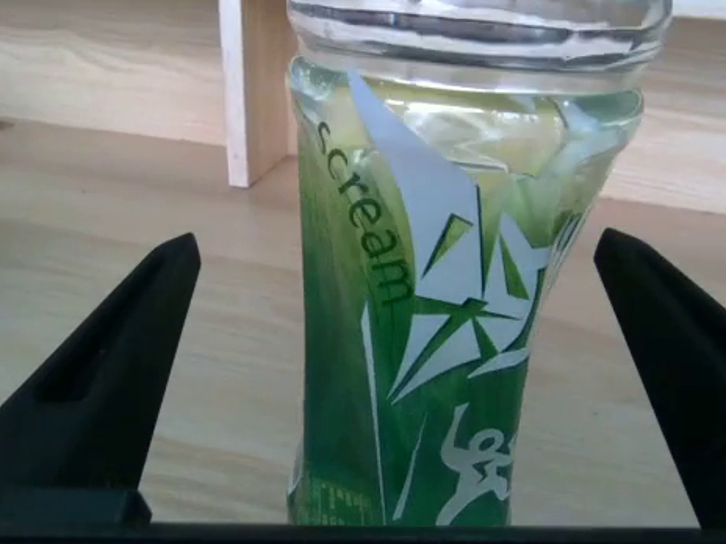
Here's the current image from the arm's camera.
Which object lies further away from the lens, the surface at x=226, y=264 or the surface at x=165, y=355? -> the surface at x=226, y=264
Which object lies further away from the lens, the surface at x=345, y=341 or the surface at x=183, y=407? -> the surface at x=183, y=407
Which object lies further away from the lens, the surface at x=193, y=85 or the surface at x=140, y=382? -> the surface at x=193, y=85
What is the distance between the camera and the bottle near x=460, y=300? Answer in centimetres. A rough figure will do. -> about 9 centimeters
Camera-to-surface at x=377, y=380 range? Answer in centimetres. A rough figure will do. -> about 10 centimeters
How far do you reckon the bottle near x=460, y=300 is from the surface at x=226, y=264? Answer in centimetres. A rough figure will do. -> about 26 centimeters
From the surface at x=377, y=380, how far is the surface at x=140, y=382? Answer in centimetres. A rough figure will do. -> about 4 centimeters
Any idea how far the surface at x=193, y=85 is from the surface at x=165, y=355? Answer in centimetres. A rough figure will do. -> about 48 centimeters
